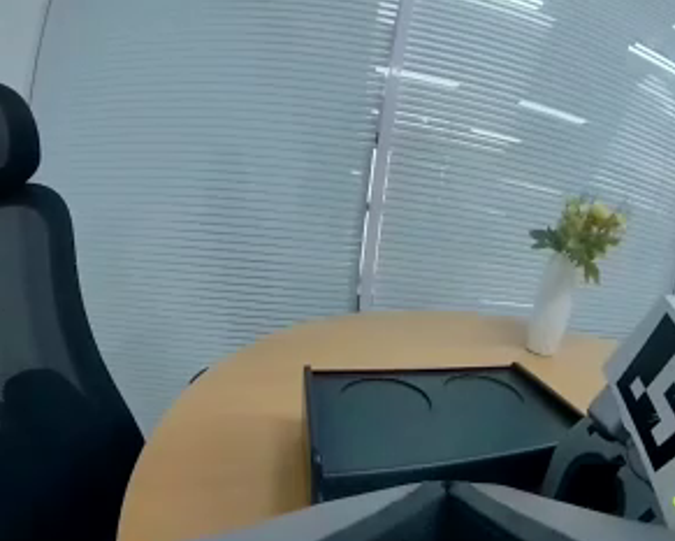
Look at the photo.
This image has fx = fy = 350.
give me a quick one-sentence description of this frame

A wrist or gripper camera view of a wooden table with a black tray-like box and a white vase of yellow flowers, with an office chair on the left and window blinds behind.

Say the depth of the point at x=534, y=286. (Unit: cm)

About 91.6 cm

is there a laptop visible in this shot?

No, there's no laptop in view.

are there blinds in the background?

Yes, there are horizontal blinds behind the table.

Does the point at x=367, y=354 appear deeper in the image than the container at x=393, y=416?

Yes

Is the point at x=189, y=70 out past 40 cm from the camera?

Yes

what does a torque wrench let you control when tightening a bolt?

It lets you control how much torque is applied to the bolt.

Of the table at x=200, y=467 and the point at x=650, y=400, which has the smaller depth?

The point at x=650, y=400

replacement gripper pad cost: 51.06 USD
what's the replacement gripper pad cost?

51.06 USD

